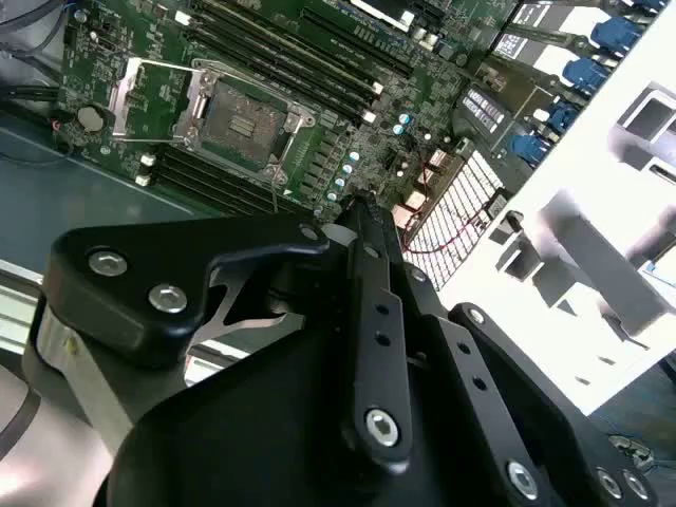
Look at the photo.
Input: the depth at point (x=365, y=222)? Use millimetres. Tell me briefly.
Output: From the viewpoint of this photo, point (x=365, y=222) is 148 mm away.
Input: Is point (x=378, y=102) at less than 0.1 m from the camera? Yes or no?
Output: No
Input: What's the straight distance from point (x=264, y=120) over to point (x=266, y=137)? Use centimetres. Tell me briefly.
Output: The real-world distance between point (x=264, y=120) and point (x=266, y=137) is approximately 1.4 cm.
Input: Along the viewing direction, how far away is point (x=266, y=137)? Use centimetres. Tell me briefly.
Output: Point (x=266, y=137) is at a depth of 34.3 cm.
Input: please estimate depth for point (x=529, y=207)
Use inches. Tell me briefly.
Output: The distance from the camera to point (x=529, y=207) is 8.1 in.
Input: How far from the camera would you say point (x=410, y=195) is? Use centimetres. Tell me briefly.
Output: Measured from the camera, point (x=410, y=195) is 33.5 cm away.
